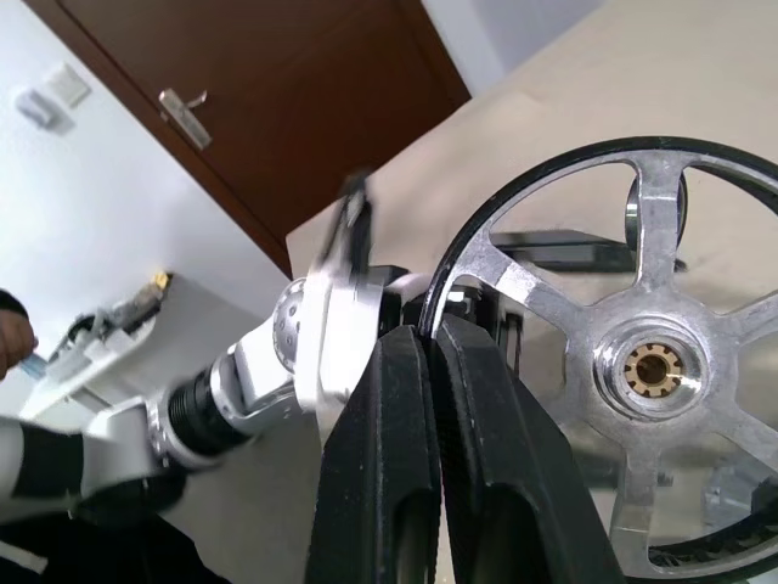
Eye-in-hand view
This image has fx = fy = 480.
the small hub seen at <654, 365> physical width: 1.1 cm
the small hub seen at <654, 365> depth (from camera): 9.6 cm
